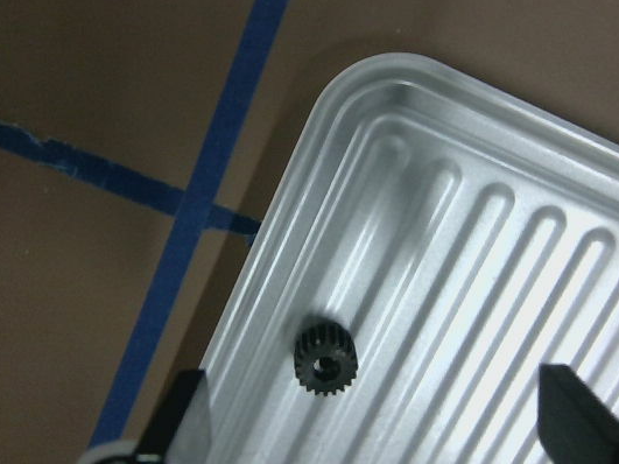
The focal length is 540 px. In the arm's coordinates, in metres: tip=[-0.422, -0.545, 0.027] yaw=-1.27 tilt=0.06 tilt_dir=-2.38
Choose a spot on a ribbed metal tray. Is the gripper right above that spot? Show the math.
Ribbed metal tray: pixel (484, 241)
Where the gripper would land: (362, 340)
Gap right in the picture ≈ 0.041 m
Gap up in the picture ≈ 0.035 m
Picture right, in the arm's axes = (cos(yaw), sin(yaw)) = (cos(-1.27), sin(-1.27)) = (0.296, -0.955)
Picture up, in the arm's axes = (-sin(yaw), cos(yaw)) = (0.955, 0.296)
Move = gap right * picture right + gap up * picture up = 0.041 * (0.296, -0.955) + 0.035 * (0.955, 0.296) = (0.046, -0.029) m
New position = tip + move = (-0.422, -0.545) + (0.046, -0.029) = (-0.376, -0.574) m
Distance to move = sqrt(0.046^2 + (-0.029)^2) = 0.054 m
Lined up (within 0.02 m)? 0.054 >= 0.02, so no
